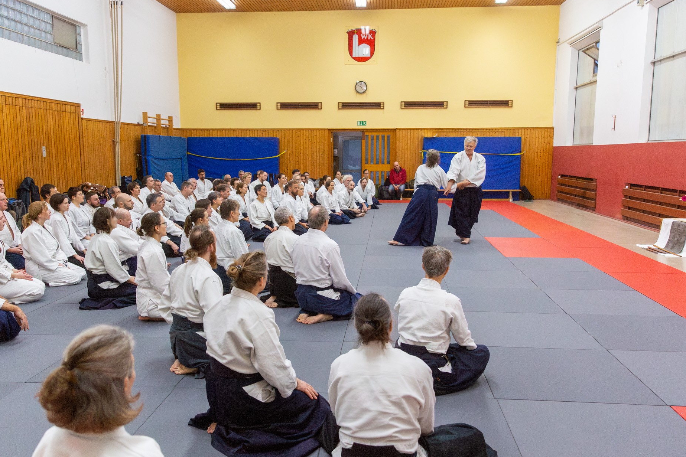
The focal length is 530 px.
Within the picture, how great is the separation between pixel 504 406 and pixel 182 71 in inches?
697

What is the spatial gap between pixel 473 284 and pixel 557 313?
132 centimetres

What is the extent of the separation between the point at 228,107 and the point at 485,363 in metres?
16.5

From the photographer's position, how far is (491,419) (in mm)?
3399

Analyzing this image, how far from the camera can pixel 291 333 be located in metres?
4.95

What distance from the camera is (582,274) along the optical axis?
730 centimetres

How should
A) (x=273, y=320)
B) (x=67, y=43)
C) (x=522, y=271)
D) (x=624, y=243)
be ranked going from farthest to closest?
(x=67, y=43) > (x=624, y=243) > (x=522, y=271) > (x=273, y=320)

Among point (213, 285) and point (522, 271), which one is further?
point (522, 271)

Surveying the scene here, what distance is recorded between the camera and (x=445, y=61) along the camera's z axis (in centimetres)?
1798

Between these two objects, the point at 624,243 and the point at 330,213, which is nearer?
the point at 624,243

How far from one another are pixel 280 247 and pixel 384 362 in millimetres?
3384

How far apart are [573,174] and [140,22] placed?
13.5m

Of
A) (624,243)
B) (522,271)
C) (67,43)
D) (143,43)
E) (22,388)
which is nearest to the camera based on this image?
(22,388)

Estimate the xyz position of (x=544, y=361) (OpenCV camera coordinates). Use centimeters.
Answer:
(162, 107, 432)

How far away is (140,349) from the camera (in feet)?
14.9

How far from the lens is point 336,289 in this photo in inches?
210

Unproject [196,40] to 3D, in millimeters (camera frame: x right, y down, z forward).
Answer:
(-5049, -6471, 18382)

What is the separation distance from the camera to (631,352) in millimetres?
4529

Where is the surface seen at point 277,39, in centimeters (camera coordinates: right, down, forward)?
(-225, -647, 1828)

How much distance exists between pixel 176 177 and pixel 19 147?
7.28 metres

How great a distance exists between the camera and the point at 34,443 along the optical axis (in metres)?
3.05

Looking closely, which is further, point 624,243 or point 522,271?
point 624,243

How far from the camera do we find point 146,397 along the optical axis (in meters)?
3.67
